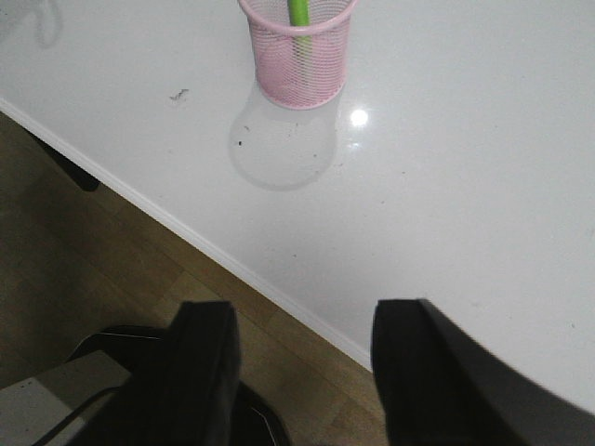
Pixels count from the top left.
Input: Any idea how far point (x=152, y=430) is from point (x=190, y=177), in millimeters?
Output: 323
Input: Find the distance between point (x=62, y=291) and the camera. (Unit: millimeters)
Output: 1195
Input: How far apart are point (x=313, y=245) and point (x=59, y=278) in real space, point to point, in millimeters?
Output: 1068
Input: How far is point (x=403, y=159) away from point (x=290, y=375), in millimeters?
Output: 826
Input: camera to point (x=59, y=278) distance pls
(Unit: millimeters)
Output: 1207
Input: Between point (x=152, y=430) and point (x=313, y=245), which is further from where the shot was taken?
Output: point (x=313, y=245)
